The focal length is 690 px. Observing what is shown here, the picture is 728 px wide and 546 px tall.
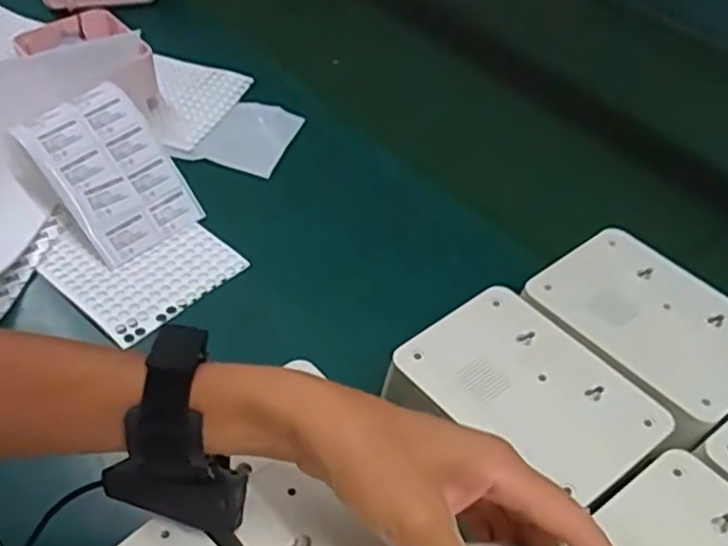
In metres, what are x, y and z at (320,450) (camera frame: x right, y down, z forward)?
(-0.020, 0.077, 0.286)

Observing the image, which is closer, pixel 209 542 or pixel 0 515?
pixel 209 542

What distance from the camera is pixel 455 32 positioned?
0.80 m

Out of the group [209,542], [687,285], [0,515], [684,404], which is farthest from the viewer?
[687,285]

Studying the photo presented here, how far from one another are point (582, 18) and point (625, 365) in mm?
519

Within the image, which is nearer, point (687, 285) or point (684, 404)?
point (684, 404)

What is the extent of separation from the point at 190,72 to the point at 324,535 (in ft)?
1.69

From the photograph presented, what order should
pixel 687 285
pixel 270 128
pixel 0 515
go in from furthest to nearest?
1. pixel 270 128
2. pixel 687 285
3. pixel 0 515

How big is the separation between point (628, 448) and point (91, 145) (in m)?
0.43

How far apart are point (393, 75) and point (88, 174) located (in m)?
0.38

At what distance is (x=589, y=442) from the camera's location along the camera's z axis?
0.40m

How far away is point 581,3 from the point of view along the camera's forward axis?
0.84 m

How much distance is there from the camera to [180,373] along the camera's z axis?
0.29m

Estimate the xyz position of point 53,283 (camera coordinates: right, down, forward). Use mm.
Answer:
(-242, 8, 506)

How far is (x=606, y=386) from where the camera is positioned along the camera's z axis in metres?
0.43

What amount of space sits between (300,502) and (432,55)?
56.9 cm

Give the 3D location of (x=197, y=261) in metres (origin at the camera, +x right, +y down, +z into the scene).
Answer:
(-0.134, -0.007, 0.533)

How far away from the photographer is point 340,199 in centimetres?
60.9

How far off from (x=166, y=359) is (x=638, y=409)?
280mm

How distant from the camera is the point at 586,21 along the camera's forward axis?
847 mm

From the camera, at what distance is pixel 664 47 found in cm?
86.5

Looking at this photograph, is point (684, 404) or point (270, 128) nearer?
point (684, 404)

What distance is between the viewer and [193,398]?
0.29 metres
